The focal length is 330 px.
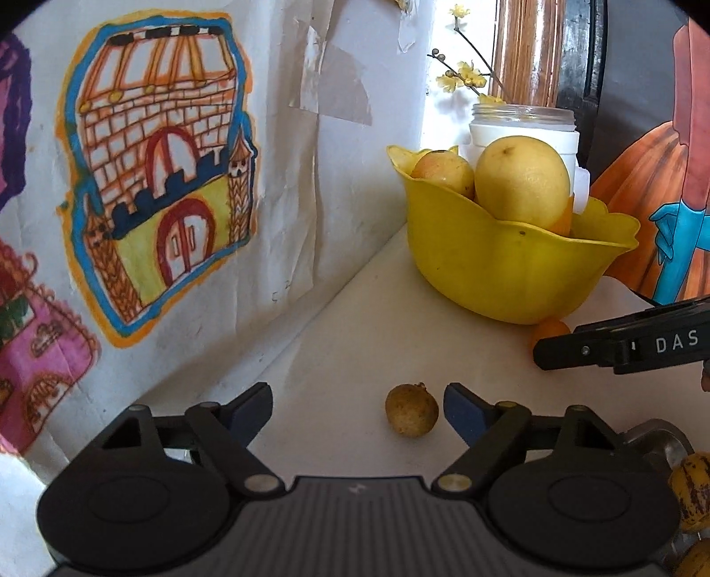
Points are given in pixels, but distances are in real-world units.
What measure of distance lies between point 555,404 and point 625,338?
8.6cm

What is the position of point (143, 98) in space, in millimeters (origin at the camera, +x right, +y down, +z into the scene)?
(-63, -61, 67)

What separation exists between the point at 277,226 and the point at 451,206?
100 mm

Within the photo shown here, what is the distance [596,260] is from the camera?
160 millimetres

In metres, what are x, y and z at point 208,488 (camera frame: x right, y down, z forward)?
(-0.030, 0.036, 0.054)

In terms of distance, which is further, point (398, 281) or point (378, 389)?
point (398, 281)

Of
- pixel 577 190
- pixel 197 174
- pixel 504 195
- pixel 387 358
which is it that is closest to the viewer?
pixel 197 174

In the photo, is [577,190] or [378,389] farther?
[577,190]

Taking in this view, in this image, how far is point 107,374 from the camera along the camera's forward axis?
8.2cm

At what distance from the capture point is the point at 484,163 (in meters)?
0.151

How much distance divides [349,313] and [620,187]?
1.774ft

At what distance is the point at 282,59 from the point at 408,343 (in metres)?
0.182

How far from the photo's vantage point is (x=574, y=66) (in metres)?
0.336

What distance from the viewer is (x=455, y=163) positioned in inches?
8.35

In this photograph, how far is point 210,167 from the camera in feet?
0.336

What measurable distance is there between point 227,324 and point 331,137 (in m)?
0.125

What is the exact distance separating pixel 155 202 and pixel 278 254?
0.270 ft

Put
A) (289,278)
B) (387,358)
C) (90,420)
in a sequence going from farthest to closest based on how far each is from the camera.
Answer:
(387,358) → (289,278) → (90,420)

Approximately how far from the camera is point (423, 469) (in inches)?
5.78

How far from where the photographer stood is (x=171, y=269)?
0.330 feet

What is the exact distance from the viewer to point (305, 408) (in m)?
0.172

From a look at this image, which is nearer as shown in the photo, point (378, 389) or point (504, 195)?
point (504, 195)

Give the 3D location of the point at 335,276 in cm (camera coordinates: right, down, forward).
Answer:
(-1.6, -2.3, 24.4)
